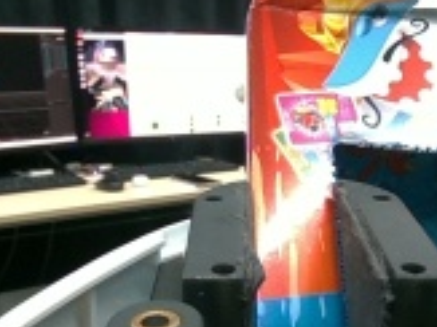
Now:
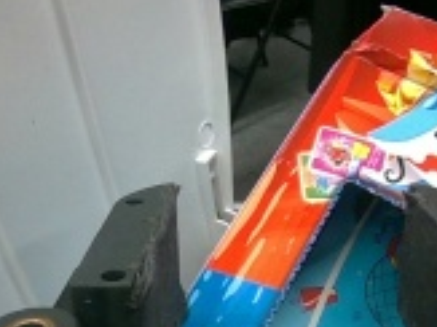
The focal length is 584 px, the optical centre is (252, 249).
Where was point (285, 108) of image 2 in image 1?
out of view
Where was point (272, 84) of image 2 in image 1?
out of view
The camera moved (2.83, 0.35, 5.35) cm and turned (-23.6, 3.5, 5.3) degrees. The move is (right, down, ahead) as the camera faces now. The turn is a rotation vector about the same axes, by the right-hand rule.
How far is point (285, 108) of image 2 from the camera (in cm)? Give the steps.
Match in image 1: out of view, so can't triangulate
Estimated depth ≈ 210.7 cm
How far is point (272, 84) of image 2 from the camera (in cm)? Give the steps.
Match in image 1: out of view, so can't triangulate
Estimated depth ≈ 225.8 cm
